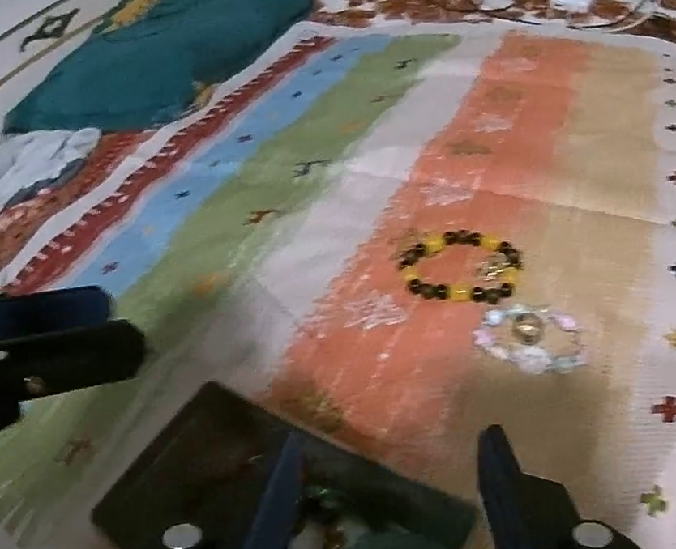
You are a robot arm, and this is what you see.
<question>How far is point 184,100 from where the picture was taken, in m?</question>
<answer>Somewhere near 0.671 meters.</answer>
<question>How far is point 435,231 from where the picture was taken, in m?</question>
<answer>Somewhere near 0.368 meters.</answer>
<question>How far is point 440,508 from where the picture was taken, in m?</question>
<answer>Somewhere near 0.161 meters.</answer>
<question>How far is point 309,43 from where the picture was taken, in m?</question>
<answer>Somewhere near 0.795 meters.</answer>
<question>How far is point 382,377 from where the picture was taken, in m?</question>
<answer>Somewhere near 0.282 meters.</answer>
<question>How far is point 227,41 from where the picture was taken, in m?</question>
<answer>Somewhere near 0.761 meters.</answer>
